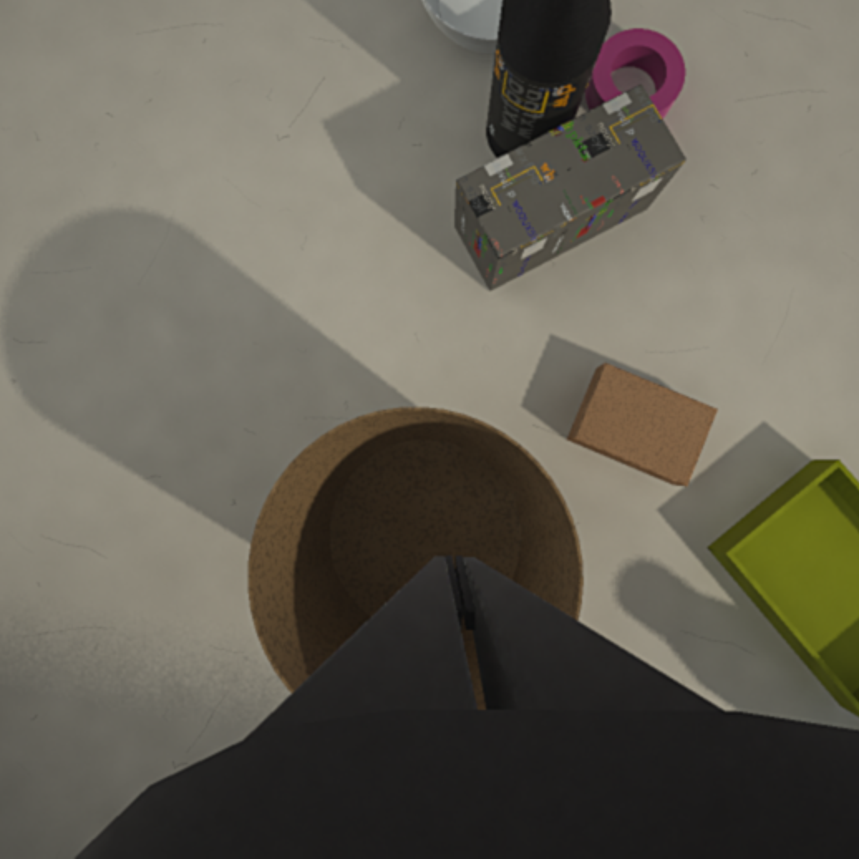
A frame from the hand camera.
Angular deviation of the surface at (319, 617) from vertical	3 degrees
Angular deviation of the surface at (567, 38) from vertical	22 degrees
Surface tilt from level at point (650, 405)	0 degrees
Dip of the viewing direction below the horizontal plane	86 degrees
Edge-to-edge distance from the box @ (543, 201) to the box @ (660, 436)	6.9 cm
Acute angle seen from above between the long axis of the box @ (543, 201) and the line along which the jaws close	28 degrees
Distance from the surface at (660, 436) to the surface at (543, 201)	13.9 cm
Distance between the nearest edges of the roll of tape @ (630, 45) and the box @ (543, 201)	1.0 cm
